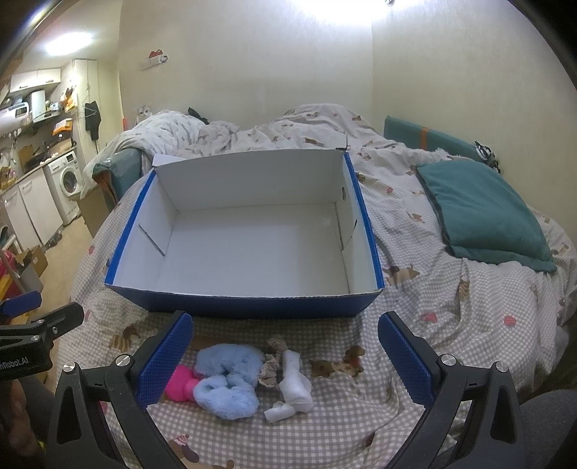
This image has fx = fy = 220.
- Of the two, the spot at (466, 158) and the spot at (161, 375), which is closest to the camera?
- The spot at (161, 375)
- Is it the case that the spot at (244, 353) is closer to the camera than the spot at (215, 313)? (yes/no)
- Yes
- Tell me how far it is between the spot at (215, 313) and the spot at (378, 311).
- Around 232 mm
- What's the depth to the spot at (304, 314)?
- Around 275 mm
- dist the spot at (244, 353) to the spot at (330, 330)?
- Around 127 mm
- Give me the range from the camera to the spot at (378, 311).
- Around 305 mm
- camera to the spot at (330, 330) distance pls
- Around 289 mm
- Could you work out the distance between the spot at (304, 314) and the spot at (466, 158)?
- Around 974 mm
